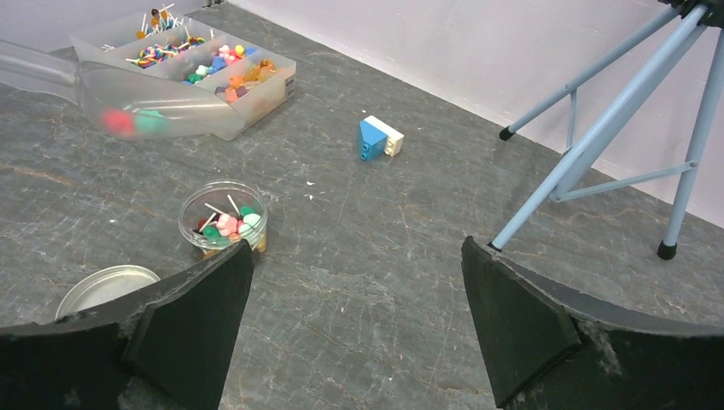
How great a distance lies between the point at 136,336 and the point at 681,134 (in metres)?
0.737

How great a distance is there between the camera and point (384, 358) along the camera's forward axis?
34.8cm

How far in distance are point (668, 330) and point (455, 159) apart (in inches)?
21.31

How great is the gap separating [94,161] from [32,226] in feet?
0.349

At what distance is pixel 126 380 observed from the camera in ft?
0.228

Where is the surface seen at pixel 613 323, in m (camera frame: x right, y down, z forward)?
(0.045, 0.021, 0.066)

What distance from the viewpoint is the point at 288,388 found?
12.45 inches

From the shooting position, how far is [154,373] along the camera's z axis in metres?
0.078

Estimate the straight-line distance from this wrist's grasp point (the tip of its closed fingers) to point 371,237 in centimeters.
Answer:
29.5

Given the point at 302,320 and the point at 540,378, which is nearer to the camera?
the point at 540,378

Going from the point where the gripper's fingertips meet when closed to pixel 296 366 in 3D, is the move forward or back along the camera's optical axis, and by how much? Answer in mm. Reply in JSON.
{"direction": "forward", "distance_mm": 180}

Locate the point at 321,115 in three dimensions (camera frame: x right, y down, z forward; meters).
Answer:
(-0.063, -0.147, 0.598)

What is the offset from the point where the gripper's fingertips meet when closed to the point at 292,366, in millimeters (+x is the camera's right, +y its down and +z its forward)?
(-59, 127, 179)

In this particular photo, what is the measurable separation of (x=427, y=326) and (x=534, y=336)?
30.4cm

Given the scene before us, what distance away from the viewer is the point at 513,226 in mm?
417

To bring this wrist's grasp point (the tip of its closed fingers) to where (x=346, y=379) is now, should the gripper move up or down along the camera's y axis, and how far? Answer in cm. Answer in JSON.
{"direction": "down", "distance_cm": 13.8}

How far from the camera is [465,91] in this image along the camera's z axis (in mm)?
703

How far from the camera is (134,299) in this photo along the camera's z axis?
88mm

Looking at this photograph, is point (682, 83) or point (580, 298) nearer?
point (580, 298)

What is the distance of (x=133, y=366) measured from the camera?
0.235ft

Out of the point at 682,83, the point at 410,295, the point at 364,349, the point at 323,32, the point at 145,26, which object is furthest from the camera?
the point at 323,32

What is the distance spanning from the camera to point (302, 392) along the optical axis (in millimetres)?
315

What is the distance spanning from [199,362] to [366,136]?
0.454 m

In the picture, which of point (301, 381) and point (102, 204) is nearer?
point (301, 381)

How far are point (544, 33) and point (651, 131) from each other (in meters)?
0.228

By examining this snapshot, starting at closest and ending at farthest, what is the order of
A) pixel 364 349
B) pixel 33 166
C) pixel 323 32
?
pixel 364 349 → pixel 33 166 → pixel 323 32

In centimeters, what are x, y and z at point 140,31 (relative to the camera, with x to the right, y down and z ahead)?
(-37.4, -29.8, 62.3)
